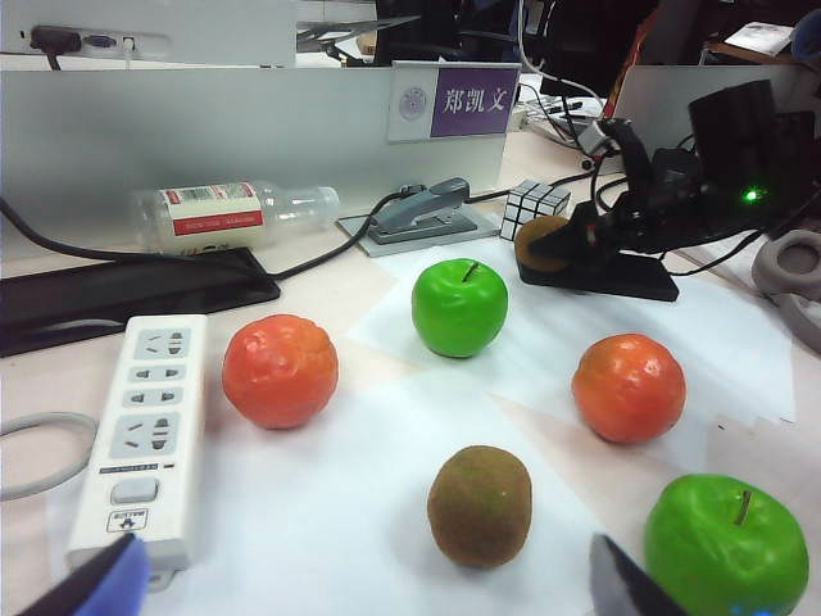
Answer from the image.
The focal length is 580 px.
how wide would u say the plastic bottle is 62 mm
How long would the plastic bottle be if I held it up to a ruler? 200 mm
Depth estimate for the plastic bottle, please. 562 mm
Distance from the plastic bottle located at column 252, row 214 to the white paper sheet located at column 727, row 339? 475 mm
